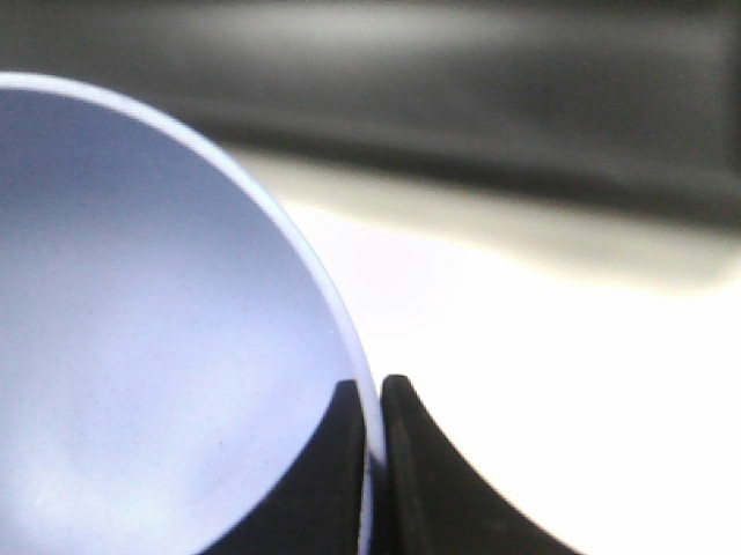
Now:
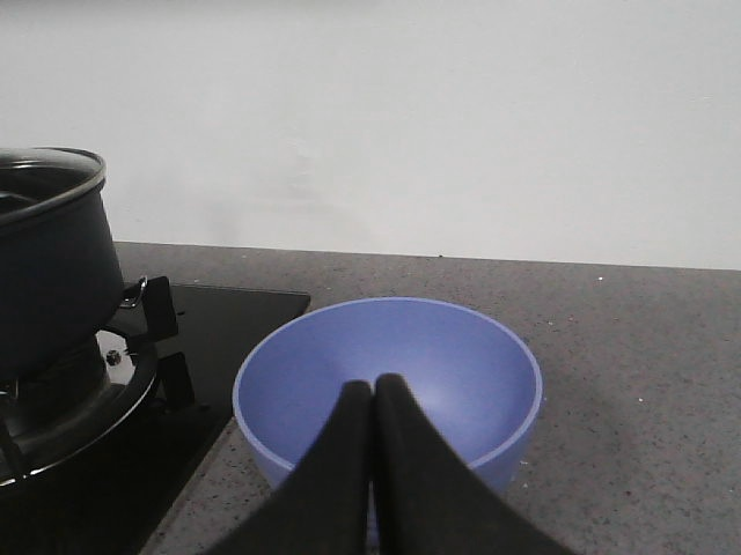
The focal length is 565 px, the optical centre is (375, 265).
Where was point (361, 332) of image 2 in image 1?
out of view
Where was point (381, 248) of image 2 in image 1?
out of view
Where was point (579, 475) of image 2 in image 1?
out of view
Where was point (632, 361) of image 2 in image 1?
out of view
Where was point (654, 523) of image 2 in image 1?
out of view
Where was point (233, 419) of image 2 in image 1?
out of view
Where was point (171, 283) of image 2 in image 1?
out of view
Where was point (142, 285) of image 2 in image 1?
out of view
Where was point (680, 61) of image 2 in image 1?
out of view
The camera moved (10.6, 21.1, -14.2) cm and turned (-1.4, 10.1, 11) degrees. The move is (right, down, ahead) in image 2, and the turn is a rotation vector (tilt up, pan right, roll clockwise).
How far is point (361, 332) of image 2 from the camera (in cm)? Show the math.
Match in image 1: out of view, so can't triangulate
Depth ≈ 34.7 cm
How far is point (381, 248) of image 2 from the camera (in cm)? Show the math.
Match in image 1: out of view, so can't triangulate
Depth ≈ 60.2 cm
